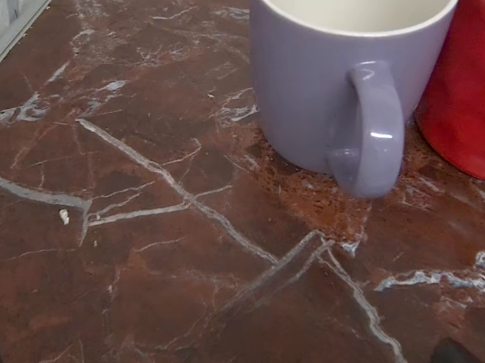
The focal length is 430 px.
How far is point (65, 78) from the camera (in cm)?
27.9
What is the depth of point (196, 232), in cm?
20.2
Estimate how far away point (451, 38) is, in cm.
18.5
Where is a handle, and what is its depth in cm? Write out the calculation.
Position in the image: (368, 134)
Opposite edges: (355, 195), (387, 66)
Apparent size = sqrt((387 - 355)^2 + (195 - 66)^2) = 133 px
Real size ≈ 4.6 cm
Depth = focal length * real size / apparent size = 430 * 4.6 / 133 = 14.9 cm
